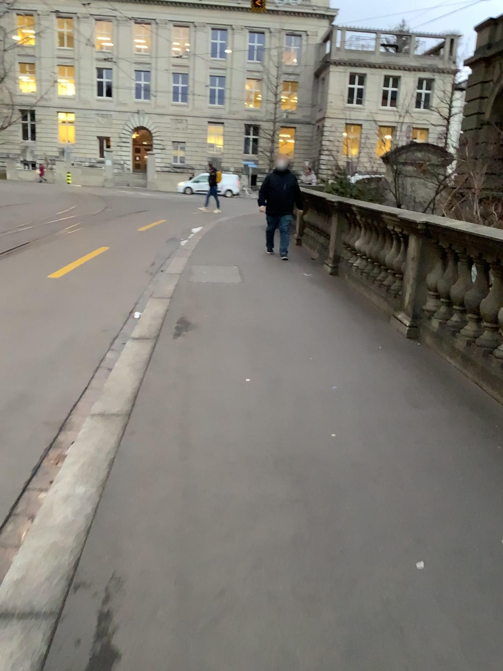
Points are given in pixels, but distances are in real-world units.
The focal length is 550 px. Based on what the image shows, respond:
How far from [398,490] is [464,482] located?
35 cm

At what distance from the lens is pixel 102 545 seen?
2.18 m

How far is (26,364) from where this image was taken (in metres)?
4.32

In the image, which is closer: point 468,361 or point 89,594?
point 89,594

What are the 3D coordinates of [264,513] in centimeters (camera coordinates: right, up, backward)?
(6, -80, -240)

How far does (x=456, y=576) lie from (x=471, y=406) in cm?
168

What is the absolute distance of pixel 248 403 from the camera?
3.49m

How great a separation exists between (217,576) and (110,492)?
29.0 inches

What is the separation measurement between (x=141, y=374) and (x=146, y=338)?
88 cm

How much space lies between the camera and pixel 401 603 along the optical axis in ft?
6.29

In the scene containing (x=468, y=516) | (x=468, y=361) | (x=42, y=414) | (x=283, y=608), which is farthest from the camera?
(x=468, y=361)

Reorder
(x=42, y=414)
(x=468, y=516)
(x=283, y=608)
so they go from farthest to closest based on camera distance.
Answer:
(x=42, y=414) → (x=468, y=516) → (x=283, y=608)

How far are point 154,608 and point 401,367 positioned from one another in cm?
283

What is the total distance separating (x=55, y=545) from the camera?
7.16ft

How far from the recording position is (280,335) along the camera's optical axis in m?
4.89

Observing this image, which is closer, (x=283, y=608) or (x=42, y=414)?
(x=283, y=608)

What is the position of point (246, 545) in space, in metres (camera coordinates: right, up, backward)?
(-0.02, -0.86, -2.20)

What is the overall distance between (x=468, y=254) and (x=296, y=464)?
2.34m

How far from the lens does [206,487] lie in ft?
8.48

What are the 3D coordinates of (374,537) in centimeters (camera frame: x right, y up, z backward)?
(51, -85, -226)

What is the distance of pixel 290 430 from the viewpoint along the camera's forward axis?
3152mm

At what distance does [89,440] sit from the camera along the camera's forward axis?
2.99m
